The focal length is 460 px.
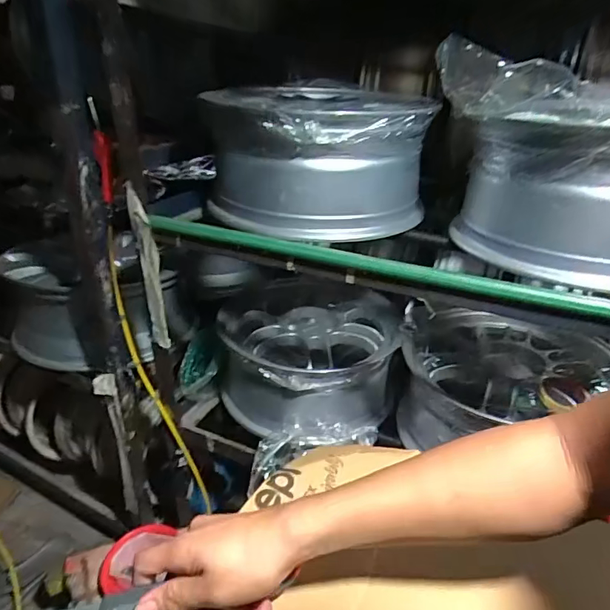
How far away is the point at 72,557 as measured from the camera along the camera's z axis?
4.038ft

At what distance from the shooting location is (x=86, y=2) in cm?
83.3

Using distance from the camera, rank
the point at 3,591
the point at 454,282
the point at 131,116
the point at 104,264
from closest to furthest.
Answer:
the point at 454,282 → the point at 131,116 → the point at 104,264 → the point at 3,591

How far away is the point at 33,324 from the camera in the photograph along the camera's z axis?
1266 millimetres

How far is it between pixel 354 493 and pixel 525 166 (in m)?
0.534

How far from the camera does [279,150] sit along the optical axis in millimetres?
784

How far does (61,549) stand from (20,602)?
0.170 metres

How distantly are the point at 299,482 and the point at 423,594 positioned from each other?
161 millimetres

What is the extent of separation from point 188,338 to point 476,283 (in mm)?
1000

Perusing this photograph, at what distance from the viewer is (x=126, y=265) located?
4.729 ft

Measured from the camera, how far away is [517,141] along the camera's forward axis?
0.654 m

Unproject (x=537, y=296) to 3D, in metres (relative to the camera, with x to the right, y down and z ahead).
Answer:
(0.314, -0.012, 0.625)

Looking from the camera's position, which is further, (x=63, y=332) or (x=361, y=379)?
(x=63, y=332)

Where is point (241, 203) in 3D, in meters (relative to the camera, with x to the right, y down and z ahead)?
(-0.121, -0.195, 0.885)

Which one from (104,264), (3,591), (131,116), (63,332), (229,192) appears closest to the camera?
(131,116)

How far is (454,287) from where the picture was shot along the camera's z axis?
664 mm

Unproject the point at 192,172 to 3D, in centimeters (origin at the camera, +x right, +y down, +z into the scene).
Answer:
(-59.7, -69.9, 244.5)

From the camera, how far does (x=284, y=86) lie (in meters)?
1.105

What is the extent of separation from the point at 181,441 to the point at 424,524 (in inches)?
35.47

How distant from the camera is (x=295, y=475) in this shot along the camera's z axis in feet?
1.691

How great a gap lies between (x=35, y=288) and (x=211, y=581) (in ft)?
3.307

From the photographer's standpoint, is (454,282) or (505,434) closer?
(505,434)

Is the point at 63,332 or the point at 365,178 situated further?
the point at 63,332
